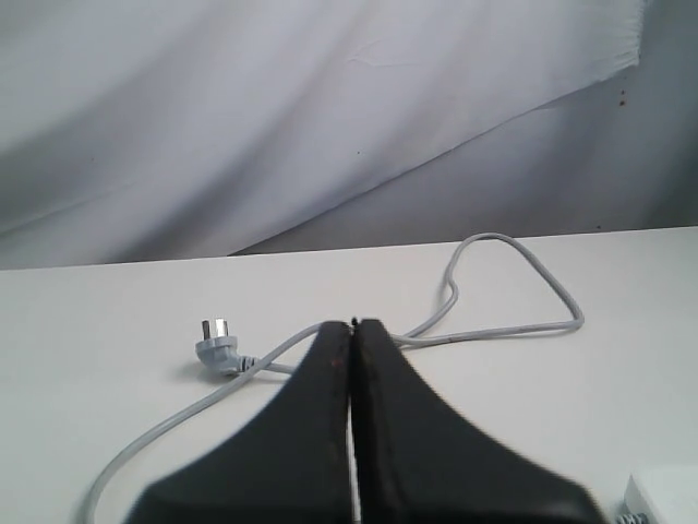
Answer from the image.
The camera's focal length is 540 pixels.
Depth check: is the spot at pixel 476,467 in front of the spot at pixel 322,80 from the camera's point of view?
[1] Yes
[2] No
1

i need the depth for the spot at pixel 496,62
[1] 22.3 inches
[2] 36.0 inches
2

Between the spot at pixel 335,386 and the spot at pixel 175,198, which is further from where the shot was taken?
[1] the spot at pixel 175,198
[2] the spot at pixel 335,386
1

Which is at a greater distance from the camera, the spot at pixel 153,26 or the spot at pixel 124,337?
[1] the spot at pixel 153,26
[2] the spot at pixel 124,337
1

